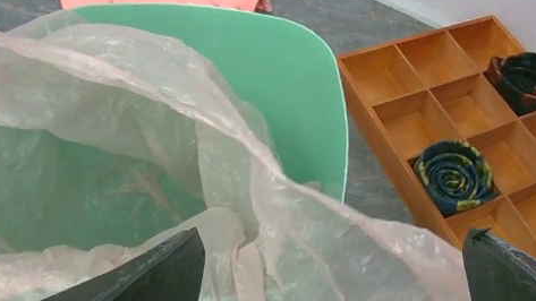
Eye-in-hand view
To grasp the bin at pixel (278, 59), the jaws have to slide left.
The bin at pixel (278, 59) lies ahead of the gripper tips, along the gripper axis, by 211 millimeters.
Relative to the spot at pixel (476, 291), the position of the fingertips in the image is higher.
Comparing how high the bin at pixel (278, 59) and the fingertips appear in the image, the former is higher.
